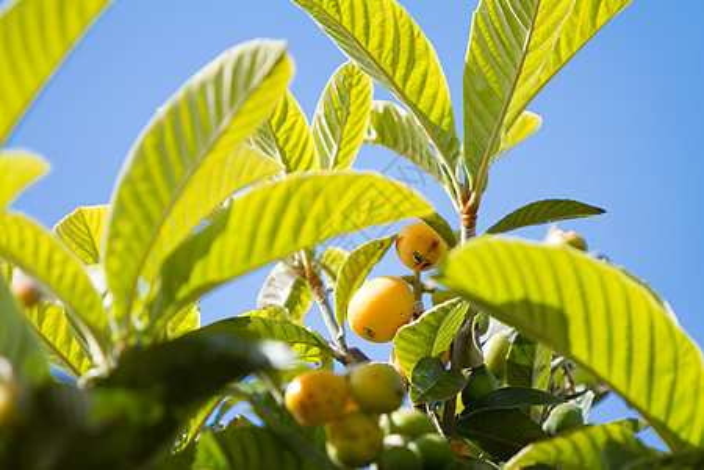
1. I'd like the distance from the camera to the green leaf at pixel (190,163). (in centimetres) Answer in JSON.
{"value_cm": 57.7}
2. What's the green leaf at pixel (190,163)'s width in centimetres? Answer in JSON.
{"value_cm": 5.8}
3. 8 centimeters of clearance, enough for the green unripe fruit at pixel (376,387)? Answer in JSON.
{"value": true}
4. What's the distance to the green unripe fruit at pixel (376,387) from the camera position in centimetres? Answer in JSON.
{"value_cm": 57.2}
